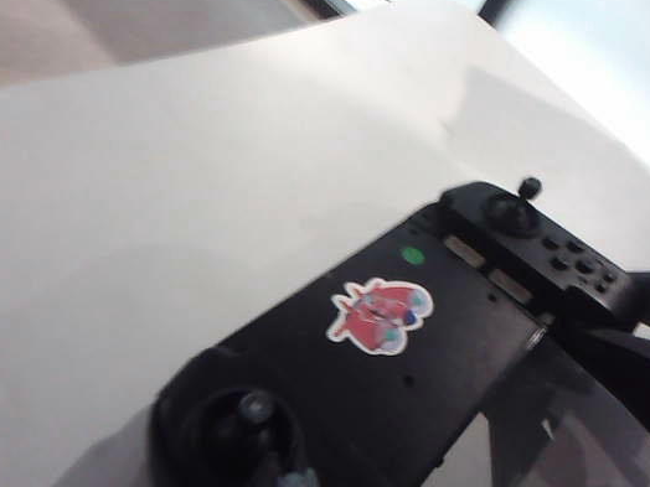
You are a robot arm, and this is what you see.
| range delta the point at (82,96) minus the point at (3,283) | 2.8 in |
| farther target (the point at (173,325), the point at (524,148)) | the point at (524,148) |
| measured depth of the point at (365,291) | 9.2 in |
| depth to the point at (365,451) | 7.3 in |
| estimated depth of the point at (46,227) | 9.2 in |
